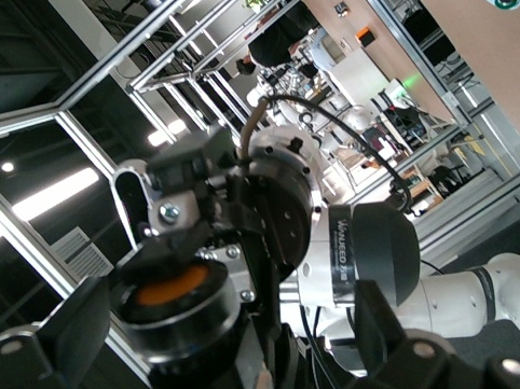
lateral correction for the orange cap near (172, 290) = Left
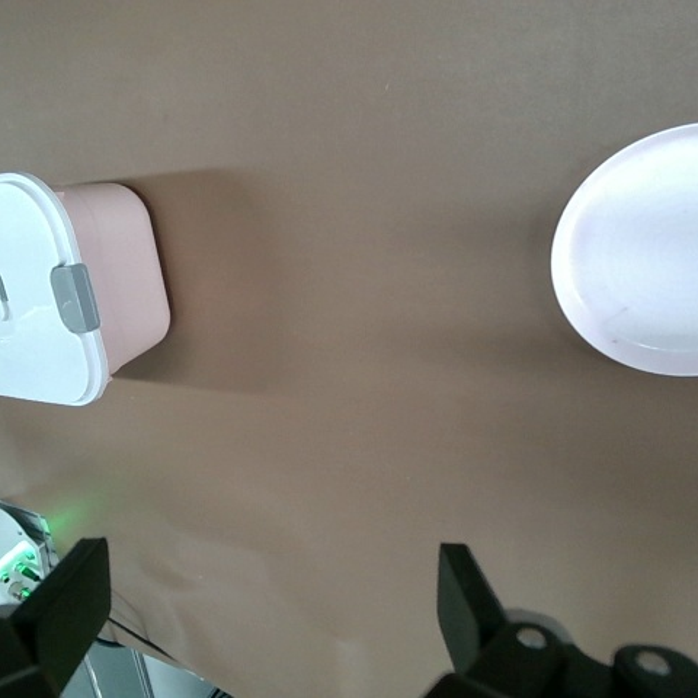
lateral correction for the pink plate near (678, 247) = Right
